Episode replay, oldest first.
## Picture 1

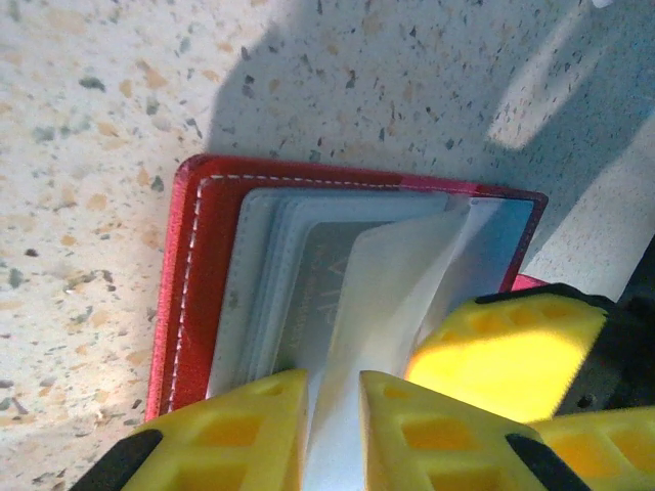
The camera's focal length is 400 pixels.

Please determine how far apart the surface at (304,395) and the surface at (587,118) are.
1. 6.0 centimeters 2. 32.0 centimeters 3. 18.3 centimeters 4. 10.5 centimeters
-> 3
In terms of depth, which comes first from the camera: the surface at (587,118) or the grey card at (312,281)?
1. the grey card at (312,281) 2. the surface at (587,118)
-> 1
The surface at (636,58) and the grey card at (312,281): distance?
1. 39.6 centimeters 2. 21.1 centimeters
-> 2
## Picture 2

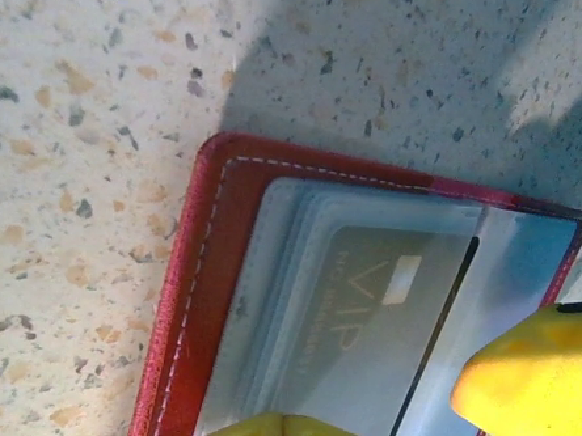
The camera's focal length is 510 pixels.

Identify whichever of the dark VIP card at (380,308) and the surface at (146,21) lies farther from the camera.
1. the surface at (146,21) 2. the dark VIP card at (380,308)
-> 2
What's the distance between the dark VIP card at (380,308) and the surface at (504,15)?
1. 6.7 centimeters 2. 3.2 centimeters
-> 1
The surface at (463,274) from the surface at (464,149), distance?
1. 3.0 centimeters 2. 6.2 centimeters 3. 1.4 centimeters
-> 1
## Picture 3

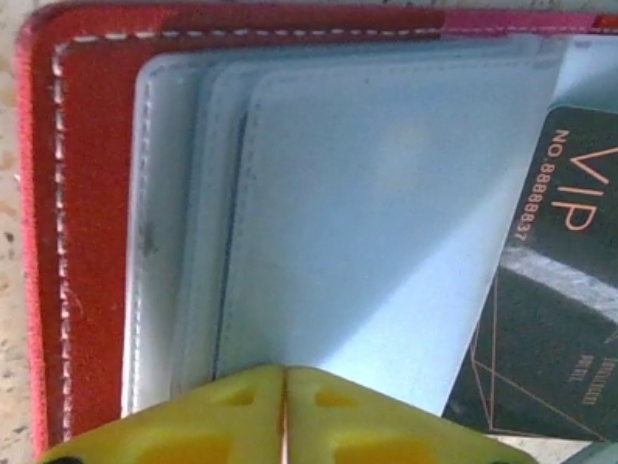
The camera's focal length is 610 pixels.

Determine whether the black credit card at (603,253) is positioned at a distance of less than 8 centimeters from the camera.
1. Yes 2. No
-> 2
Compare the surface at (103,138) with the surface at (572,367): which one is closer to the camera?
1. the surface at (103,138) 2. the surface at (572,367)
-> 1
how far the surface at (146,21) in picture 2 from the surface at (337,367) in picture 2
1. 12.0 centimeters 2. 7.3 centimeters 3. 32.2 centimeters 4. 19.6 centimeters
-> 2
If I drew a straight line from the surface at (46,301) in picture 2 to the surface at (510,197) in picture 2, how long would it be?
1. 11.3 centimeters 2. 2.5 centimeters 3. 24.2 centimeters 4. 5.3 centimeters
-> 1
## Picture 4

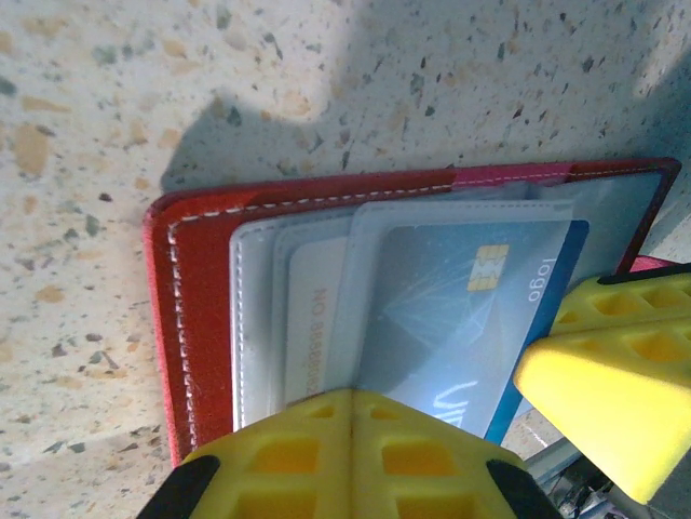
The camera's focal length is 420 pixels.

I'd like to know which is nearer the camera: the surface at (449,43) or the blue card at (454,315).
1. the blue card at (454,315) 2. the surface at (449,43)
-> 2
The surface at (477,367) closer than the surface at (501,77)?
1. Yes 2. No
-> 2
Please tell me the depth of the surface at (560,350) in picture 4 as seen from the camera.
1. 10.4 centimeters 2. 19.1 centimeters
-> 1
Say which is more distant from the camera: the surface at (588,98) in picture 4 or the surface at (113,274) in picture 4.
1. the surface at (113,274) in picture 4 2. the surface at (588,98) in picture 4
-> 2
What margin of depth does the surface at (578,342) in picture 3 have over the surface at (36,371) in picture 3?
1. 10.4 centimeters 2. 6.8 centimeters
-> 2
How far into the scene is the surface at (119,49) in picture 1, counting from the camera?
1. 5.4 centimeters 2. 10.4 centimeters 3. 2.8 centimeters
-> 1
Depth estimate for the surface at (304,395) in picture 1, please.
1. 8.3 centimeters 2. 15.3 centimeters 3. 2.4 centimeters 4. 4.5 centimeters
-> 1
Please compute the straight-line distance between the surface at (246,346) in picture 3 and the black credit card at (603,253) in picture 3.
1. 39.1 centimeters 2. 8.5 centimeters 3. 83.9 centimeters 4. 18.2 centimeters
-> 2
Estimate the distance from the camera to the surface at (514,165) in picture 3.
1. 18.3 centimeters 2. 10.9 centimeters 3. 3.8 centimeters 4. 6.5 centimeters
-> 2
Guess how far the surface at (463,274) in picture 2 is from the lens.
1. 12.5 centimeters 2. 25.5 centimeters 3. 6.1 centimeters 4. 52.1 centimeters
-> 1
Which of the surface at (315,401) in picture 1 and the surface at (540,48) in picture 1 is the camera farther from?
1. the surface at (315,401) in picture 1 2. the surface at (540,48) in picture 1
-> 2
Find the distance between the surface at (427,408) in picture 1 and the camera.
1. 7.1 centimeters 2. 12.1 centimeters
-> 1
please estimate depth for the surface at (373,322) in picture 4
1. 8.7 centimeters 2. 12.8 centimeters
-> 1
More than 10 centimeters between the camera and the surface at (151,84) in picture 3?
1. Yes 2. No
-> 2
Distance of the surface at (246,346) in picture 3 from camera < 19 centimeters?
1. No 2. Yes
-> 2
